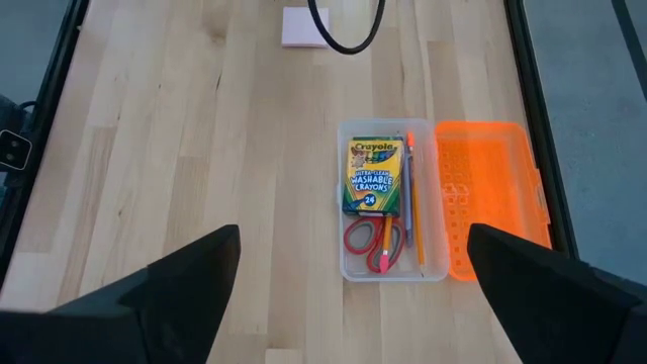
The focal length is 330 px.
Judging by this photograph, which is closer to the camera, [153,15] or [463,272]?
[463,272]

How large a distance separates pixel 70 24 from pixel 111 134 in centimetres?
21.6

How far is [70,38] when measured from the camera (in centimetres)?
51.7

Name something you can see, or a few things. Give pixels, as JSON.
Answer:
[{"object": "clear box", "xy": [393, 265]}]

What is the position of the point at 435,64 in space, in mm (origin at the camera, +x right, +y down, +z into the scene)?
(186, -191, 532)

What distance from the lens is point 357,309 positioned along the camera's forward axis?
0.41m

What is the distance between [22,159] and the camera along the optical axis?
1.442ft

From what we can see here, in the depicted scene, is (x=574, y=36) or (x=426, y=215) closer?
(x=426, y=215)

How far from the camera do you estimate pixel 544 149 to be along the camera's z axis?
1.561ft

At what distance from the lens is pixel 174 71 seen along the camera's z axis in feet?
1.67

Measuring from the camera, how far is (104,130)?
47.4cm

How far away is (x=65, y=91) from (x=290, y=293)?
45.2 cm

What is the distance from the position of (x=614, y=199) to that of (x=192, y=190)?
168.8 cm

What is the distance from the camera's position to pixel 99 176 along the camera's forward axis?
17.81 inches

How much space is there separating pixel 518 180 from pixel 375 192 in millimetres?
221

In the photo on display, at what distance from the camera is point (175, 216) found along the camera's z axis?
17.30 inches

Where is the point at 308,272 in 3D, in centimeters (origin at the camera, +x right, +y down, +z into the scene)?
(-1.5, 11.7, 42.5)

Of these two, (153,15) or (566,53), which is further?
(566,53)
